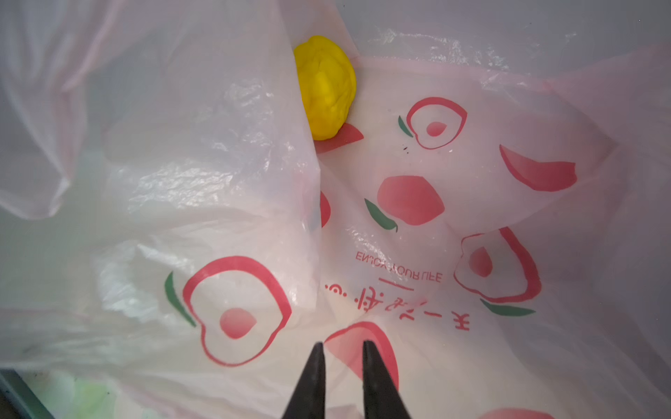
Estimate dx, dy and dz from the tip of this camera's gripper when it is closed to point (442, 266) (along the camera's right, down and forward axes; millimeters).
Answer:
(84, -14, 101)

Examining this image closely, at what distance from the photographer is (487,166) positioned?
7.98 inches

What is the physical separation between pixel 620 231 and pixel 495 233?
0.285 ft

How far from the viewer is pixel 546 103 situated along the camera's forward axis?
0.20 meters

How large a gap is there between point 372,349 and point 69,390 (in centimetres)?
34.1

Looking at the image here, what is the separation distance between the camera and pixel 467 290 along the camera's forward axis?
188mm

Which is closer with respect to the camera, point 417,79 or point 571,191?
point 571,191

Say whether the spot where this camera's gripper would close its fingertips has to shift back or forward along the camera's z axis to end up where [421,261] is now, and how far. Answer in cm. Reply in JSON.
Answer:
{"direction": "forward", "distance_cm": 10.4}

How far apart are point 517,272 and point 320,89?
213 millimetres

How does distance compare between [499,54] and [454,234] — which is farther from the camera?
[499,54]

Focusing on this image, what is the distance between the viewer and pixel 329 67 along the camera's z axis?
8.18 inches

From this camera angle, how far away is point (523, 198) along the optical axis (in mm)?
193

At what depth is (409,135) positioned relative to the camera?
220 mm

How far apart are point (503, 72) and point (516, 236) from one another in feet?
0.46

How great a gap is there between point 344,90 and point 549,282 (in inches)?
8.79

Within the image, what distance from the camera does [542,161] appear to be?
196mm

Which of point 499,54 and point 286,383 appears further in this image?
point 499,54

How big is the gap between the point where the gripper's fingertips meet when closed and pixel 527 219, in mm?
186

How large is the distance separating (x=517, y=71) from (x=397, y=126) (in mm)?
114

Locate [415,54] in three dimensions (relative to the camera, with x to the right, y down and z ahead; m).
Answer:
(0.073, -0.152, 0.233)

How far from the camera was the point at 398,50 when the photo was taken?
0.778ft

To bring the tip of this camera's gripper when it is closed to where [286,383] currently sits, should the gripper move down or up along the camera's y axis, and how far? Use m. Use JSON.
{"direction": "down", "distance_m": 0.074}

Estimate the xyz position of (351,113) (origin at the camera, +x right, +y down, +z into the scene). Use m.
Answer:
(0.010, -0.098, 0.234)

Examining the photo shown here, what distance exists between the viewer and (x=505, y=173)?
199 mm

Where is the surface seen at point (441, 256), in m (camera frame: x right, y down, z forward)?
(0.083, 0.029, 0.196)
